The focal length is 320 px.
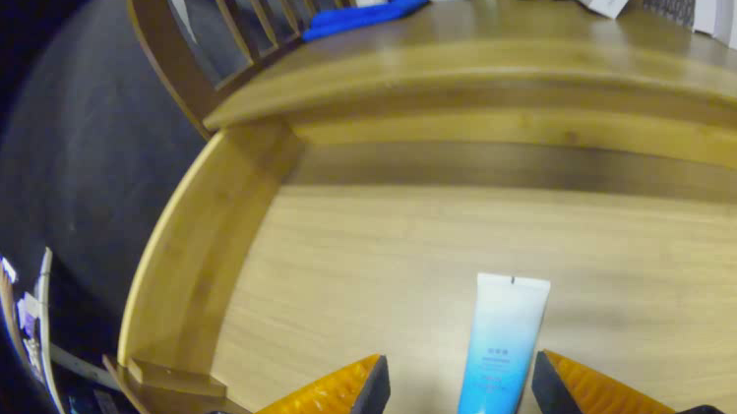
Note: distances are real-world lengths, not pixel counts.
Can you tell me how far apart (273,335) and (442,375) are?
0.140m

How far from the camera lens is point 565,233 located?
0.190 metres

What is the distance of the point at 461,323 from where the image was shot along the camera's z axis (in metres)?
0.182

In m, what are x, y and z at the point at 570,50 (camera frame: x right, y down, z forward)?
(0.112, -0.117, 0.143)

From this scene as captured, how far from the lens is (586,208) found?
194 mm

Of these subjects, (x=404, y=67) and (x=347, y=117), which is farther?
(x=347, y=117)

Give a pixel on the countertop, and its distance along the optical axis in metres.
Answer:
(514, 53), 0.156 metres

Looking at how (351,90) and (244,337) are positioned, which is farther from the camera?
(244,337)

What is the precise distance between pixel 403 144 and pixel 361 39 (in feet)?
0.447

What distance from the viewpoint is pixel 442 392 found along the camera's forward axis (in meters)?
0.157

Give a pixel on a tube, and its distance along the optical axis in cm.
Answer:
[501, 358], 13.9 cm

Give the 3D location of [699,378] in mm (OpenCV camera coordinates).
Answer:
(189, 120, 79)

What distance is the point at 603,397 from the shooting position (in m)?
0.066

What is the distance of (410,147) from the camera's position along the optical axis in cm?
30.8

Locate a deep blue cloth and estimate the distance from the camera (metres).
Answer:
(361,19), 0.316 metres

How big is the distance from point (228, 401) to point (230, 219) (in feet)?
0.613

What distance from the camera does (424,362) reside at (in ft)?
0.572

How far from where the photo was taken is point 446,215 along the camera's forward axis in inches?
9.47

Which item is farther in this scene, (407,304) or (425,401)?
(407,304)

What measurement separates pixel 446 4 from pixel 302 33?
191 millimetres
